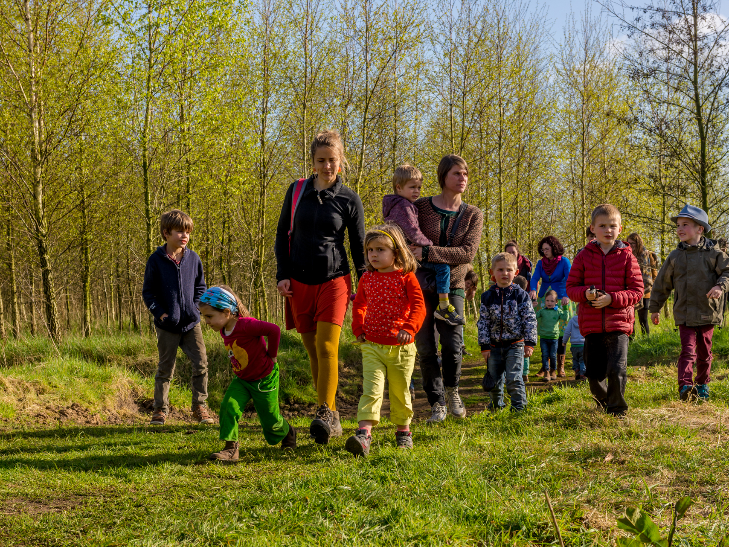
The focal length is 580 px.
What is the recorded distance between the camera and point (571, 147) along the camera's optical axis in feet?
71.9

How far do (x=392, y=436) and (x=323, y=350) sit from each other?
92 cm

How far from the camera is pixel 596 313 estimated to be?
5.01m

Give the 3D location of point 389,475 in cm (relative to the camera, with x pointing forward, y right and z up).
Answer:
(362, 16, -127)

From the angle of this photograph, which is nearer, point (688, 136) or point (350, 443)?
point (350, 443)

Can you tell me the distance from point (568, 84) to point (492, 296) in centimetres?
1817

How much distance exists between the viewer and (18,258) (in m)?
18.4

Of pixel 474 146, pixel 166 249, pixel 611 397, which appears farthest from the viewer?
pixel 474 146

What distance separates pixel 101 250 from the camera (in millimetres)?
19890

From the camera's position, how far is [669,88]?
42.7ft

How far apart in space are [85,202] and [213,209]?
4.40 metres

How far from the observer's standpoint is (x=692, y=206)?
228 inches

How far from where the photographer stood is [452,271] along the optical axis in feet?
17.8

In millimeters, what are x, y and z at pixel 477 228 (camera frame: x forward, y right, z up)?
(5633, 1104, 435)

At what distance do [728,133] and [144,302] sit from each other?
1235 centimetres

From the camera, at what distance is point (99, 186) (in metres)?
15.6

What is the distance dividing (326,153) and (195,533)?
3088 mm

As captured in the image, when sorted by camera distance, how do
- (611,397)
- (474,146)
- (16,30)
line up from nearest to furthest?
(611,397), (16,30), (474,146)

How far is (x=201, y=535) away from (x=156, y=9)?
1182 cm

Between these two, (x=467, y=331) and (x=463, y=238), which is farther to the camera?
(x=467, y=331)

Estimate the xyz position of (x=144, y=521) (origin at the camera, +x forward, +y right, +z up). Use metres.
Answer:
(3.08, -1.17, -1.32)

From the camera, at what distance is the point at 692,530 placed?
270 centimetres
